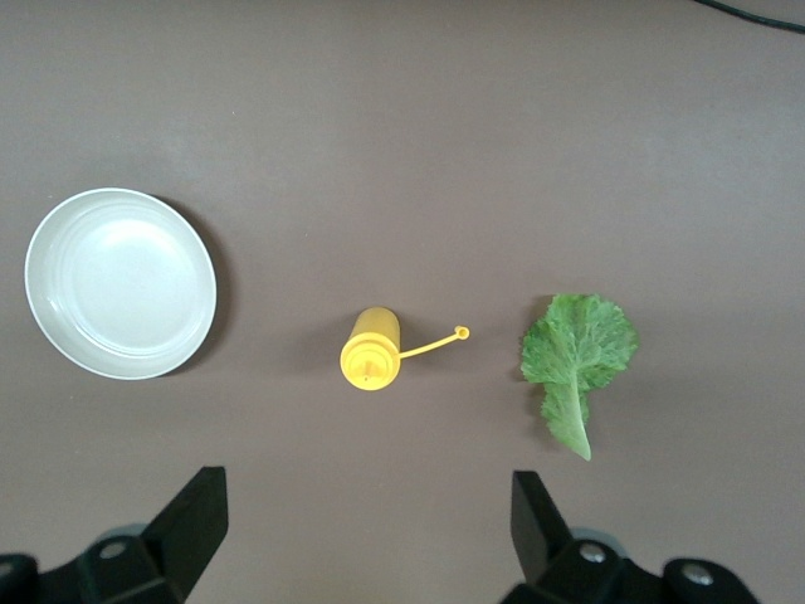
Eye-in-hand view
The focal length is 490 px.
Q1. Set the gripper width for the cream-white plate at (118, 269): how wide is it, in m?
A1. 0.196 meters

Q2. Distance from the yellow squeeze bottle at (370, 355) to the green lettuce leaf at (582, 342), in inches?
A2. 9.8 inches

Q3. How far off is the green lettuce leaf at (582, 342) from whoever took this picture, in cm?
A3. 50.5 centimeters

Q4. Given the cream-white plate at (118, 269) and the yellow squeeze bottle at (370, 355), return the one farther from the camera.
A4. The cream-white plate

